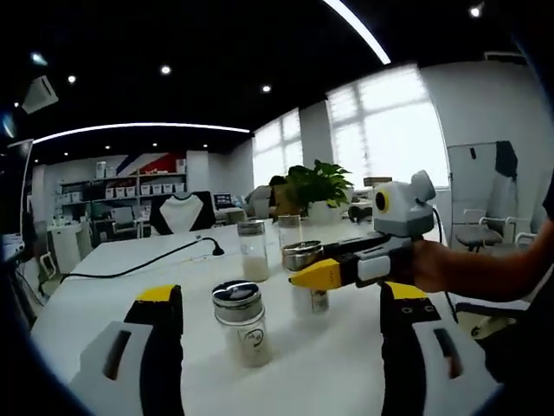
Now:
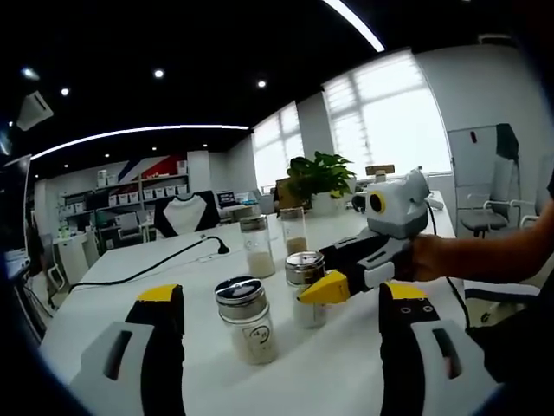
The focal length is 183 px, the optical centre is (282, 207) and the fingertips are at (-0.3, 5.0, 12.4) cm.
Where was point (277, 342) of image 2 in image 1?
[271, 346]
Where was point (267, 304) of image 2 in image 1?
[262, 308]
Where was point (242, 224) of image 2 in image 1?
[240, 228]
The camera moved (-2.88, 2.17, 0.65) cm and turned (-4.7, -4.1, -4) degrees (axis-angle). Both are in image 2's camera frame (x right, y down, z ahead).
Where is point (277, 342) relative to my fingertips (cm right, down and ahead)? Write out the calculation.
In image 1: (271, 346)
Lens distortion: too large to triangulate
Depth by eye ≈ 16.5 cm
Right of the camera ≈ -0.6 cm
Down from the camera ≈ 15.3 cm
From the fingertips = (right, down, depth) - fingertips = (-0.6, 15.3, 16.5) - (-0.3, 5.0, 12.4) = (-0.3, 10.3, 4.1) cm
Between the fingers? no
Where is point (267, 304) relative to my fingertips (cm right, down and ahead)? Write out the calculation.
In image 1: (262, 308)
Lens distortion: too large to triangulate
Depth by eye ≈ 14.6 cm
Right of the camera ≈ -1.4 cm
Down from the camera ≈ 8.7 cm
From the fingertips = (right, down, depth) - fingertips = (-1.4, 8.7, 14.6) - (-0.3, 5.0, 12.4) = (-1.1, 3.7, 2.2) cm
Between the fingers? no
